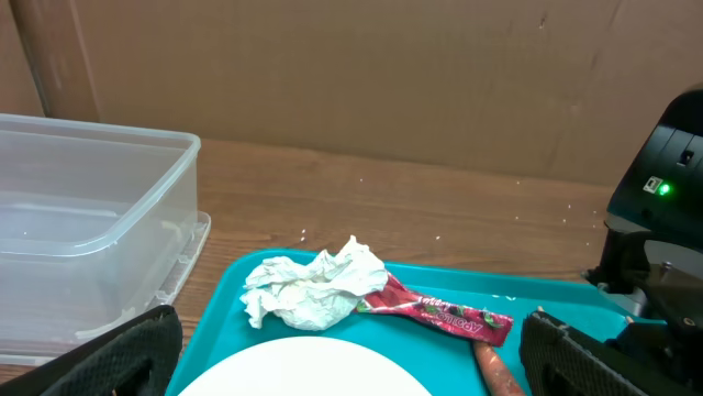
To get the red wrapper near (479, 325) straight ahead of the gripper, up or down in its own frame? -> Move down.
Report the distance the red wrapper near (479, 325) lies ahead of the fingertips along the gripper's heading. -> Still 14.0 cm.
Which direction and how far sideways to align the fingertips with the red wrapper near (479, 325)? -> Just about 10.1 cm to the right.
